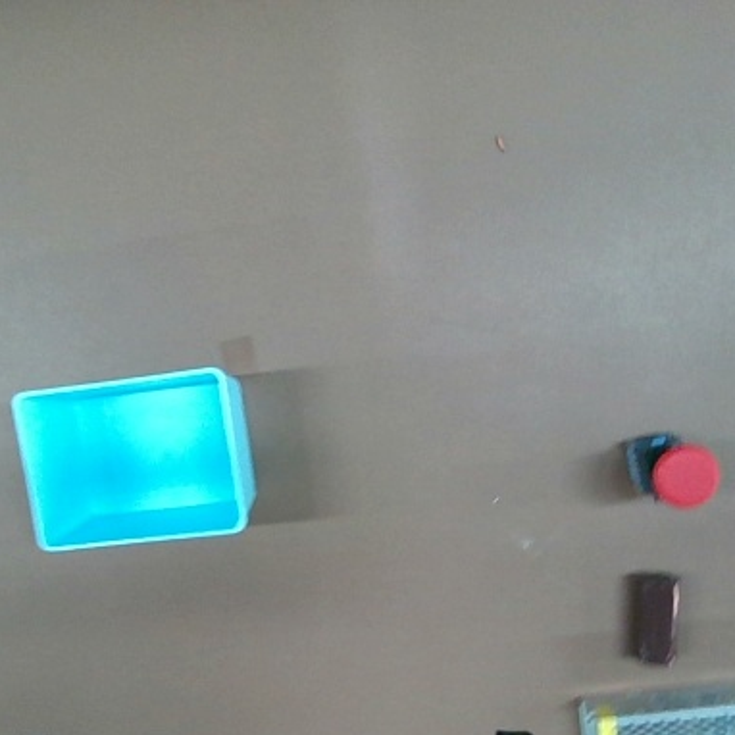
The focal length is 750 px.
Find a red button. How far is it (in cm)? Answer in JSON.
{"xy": [685, 472], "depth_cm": 45.0}
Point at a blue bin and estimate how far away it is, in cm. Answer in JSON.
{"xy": [133, 460], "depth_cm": 56.4}
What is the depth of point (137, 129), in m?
0.523
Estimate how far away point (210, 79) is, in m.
0.513
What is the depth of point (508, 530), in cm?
54.2
